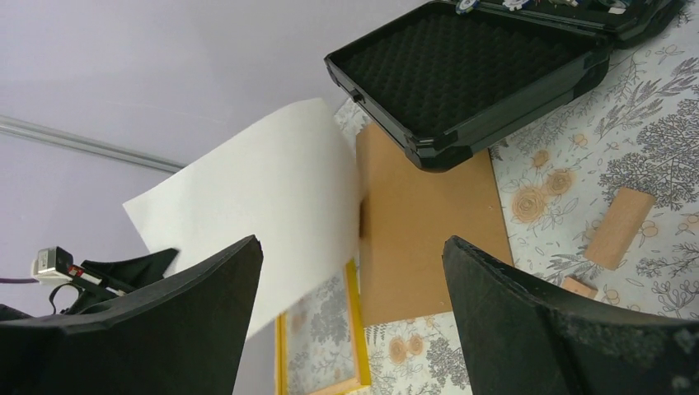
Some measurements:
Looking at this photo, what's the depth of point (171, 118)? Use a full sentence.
Along the camera's viewing axis, point (171, 118) is 87.0 cm out.

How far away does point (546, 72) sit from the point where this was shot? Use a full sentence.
The camera is separated from point (546, 72) by 36.1 cm.

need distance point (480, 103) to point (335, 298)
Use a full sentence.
The distance of point (480, 103) from point (335, 298) is about 48.7 cm.

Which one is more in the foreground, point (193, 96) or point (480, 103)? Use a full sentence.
Looking at point (193, 96) and point (480, 103), what sits nearer the lens is point (480, 103).

